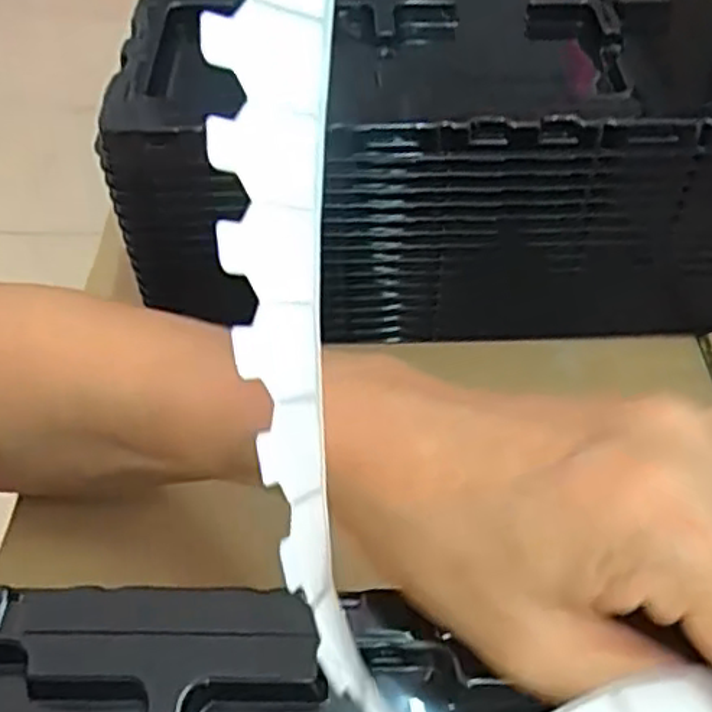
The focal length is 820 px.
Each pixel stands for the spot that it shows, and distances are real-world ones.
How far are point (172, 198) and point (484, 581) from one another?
223mm

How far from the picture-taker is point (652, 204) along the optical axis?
0.348m

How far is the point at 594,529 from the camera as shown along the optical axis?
0.549 feet

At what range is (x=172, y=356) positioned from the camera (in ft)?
0.867

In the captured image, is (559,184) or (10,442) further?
(559,184)

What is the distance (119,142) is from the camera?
0.324 meters

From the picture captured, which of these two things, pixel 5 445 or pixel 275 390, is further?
pixel 5 445

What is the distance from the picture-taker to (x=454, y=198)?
34.1 centimetres

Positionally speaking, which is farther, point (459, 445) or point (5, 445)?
point (5, 445)

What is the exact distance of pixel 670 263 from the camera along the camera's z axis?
1.234ft

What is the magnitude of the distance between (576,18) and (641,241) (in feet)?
0.383

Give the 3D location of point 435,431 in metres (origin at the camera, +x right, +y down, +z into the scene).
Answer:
(0.020, 0.018, 0.201)

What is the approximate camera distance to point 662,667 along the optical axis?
17.8 cm

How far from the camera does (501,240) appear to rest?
36.0 centimetres

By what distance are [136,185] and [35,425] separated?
0.108 metres

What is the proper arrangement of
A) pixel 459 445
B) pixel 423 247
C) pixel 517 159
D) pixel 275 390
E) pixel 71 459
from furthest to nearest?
pixel 423 247 > pixel 517 159 > pixel 71 459 > pixel 459 445 > pixel 275 390

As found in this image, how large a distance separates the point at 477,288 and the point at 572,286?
0.046 metres

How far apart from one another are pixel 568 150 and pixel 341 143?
9.2 cm

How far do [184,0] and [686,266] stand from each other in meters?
0.269

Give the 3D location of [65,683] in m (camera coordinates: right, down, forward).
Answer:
(-0.071, 0.081, 0.209)

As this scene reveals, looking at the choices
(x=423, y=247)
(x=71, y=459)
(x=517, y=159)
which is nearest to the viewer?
(x=71, y=459)

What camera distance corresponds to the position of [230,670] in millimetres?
208

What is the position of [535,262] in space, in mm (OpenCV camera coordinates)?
(83, -43, 371)
